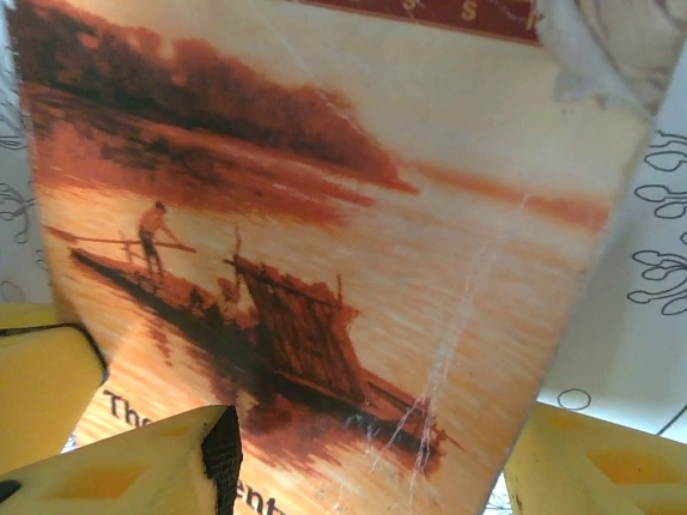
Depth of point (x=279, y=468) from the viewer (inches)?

3.9 in

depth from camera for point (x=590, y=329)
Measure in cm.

8.8 cm

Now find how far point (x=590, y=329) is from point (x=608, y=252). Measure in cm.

1.6 cm

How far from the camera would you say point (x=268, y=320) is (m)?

0.081 m

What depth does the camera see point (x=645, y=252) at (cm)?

7.9 cm

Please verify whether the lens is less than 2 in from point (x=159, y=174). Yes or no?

no

